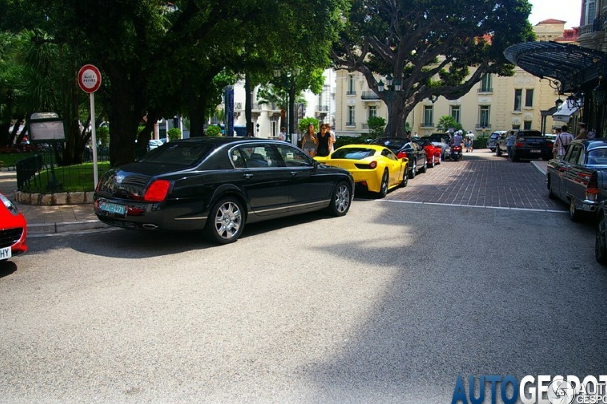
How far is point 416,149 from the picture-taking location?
1996cm

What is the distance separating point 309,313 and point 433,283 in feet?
5.56

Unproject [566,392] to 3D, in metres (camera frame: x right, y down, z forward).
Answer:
(1.77, 1.28, 3.60)

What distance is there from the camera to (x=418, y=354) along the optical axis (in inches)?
161

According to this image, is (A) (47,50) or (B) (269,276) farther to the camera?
(A) (47,50)

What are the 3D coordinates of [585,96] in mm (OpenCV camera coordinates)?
(14572, -5454, 27542)

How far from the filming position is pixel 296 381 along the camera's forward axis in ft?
12.0

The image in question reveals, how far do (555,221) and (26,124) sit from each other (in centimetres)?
2867

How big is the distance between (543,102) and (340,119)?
24.2 meters

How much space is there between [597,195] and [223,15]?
906cm

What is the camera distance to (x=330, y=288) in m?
5.73

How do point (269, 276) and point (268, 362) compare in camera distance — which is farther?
point (269, 276)

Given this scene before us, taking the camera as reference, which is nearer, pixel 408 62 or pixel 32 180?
pixel 32 180

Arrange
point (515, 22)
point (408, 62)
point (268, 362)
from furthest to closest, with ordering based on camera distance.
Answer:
point (408, 62)
point (515, 22)
point (268, 362)

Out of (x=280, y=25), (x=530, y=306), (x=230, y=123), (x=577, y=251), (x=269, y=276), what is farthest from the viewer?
(x=230, y=123)

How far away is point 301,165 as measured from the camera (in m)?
9.59

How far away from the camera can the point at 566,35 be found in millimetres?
52709

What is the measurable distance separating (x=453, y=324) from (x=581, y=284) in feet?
7.26

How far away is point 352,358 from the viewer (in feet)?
13.2

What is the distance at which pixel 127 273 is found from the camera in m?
6.28

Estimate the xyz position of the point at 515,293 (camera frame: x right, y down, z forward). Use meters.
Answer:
(2.24, 0.96, 5.63)

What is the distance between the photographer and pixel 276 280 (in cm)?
602

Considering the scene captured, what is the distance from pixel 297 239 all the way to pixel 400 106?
24.3 m
